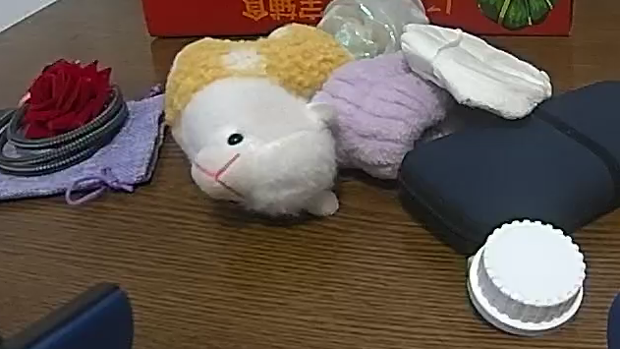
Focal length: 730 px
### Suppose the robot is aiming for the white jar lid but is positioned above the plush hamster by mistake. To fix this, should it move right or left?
Right

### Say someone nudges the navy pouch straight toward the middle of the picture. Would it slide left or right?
Left

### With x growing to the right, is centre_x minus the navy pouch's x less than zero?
Yes

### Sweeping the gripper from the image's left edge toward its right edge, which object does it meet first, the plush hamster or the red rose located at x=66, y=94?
The red rose

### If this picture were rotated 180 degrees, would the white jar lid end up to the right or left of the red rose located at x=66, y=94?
Left

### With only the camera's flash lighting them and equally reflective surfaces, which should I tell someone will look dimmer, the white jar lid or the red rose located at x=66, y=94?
The red rose

